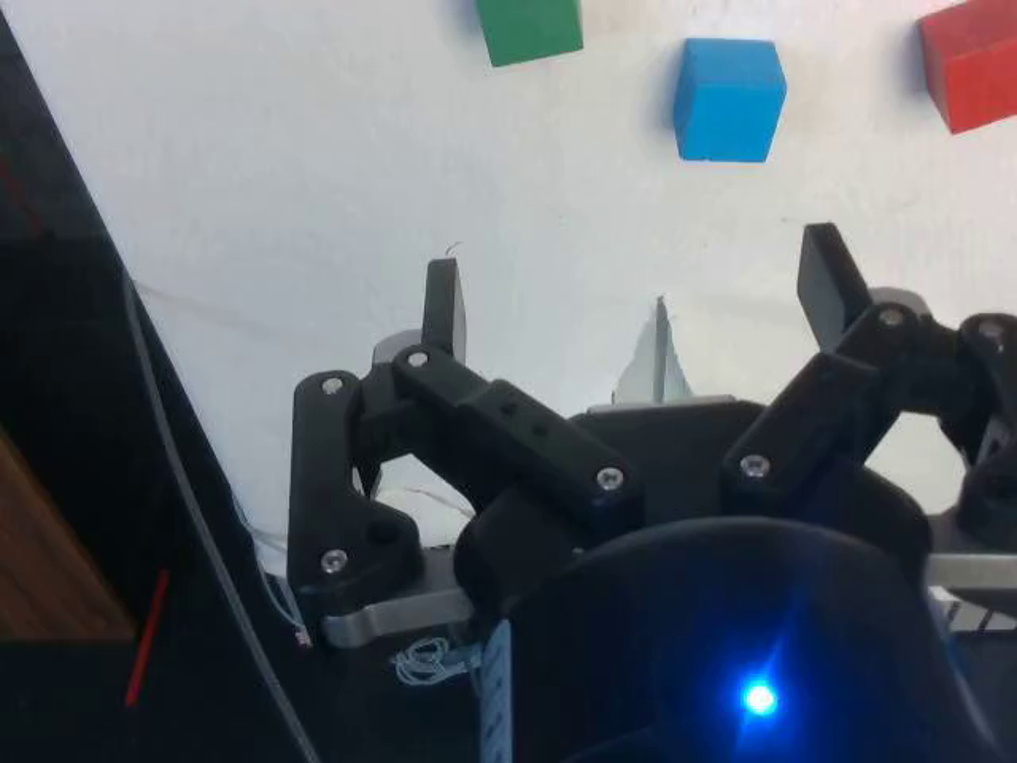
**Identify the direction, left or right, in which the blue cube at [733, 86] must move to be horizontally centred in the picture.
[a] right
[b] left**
[b] left

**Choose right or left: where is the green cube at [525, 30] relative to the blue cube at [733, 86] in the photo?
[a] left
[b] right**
[a] left

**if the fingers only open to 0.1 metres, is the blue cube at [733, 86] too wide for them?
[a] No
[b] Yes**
[a] No

